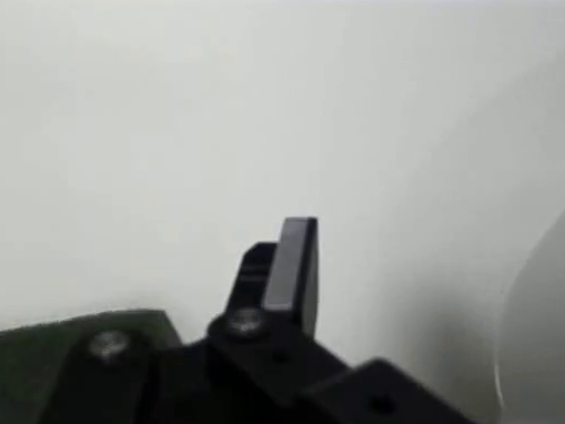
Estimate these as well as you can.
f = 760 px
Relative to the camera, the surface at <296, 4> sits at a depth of 22.7 cm.
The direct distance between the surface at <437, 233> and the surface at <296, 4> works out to 9.2 cm.
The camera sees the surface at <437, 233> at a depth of 26.1 cm.
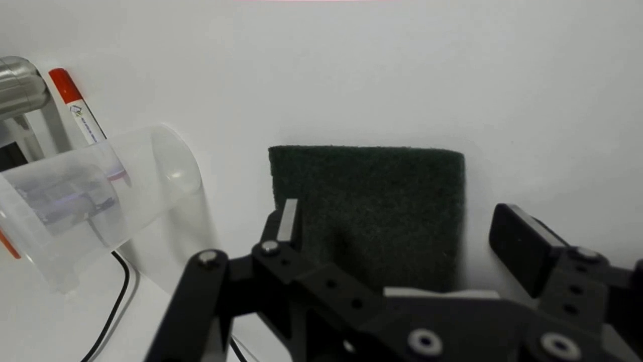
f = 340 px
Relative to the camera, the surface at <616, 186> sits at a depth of 12.6 cm.
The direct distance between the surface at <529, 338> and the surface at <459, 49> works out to 10.7 cm.
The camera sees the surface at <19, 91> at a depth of 44.1 cm.
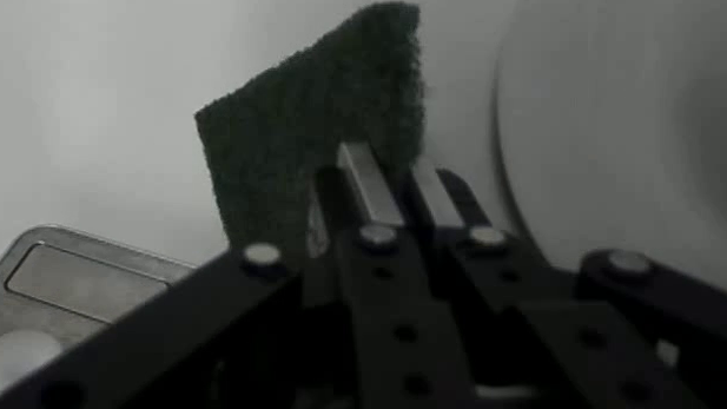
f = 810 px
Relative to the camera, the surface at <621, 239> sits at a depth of 27.4 cm.
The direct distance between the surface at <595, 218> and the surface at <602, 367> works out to 17.3 cm.
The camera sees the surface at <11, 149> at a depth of 31.0 cm.
